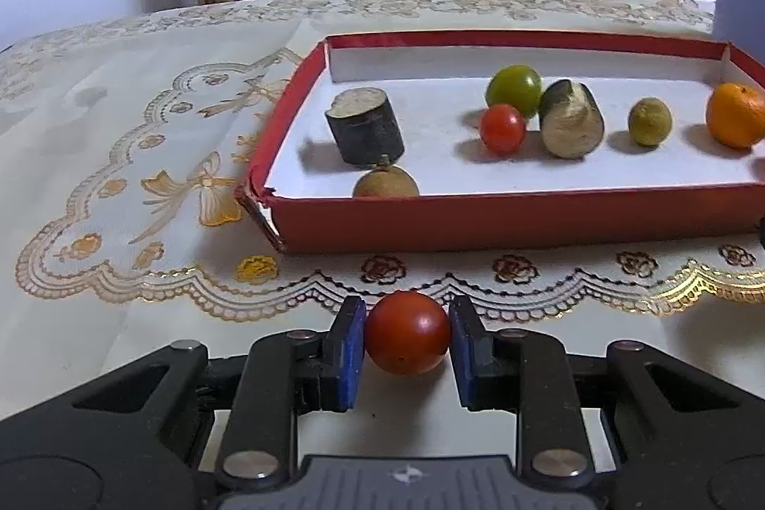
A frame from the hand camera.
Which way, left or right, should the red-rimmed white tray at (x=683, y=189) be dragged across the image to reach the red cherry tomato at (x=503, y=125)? left
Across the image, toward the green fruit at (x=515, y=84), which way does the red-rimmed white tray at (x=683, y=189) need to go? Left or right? left
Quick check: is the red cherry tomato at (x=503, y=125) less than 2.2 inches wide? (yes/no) Yes.
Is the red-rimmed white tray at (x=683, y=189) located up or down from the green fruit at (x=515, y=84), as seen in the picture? down
